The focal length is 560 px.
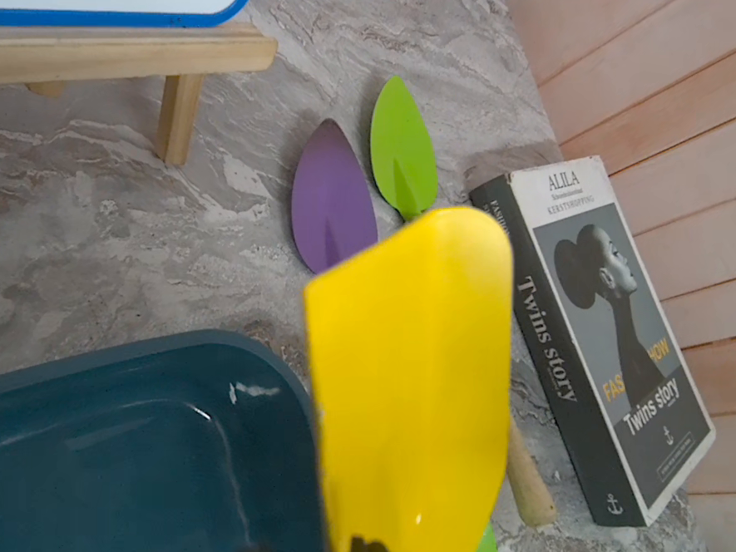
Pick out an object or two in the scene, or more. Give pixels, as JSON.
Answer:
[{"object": "blade", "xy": [415, 360]}]

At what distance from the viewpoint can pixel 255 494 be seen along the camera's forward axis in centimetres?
27.2

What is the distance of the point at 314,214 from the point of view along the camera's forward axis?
359 millimetres

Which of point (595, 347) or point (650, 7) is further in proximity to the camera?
point (650, 7)

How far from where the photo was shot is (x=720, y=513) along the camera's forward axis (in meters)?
0.63

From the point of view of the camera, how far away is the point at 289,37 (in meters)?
0.40

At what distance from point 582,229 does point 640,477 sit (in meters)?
0.19

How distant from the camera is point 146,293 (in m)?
0.28

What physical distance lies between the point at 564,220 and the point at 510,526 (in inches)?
9.33

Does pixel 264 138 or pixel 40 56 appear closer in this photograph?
pixel 40 56

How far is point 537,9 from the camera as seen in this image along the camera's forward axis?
664 millimetres

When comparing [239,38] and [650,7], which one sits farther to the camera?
[650,7]

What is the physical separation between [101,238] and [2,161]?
0.06 meters

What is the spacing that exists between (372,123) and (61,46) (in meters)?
0.26

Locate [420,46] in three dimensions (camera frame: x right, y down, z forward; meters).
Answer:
(0.044, -0.195, 0.504)

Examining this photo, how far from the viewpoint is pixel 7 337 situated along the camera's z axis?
22.9 cm

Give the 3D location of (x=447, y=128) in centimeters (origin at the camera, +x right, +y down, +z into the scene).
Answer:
(6.6, -12.1, 49.5)

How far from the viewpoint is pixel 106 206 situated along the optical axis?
0.895 ft
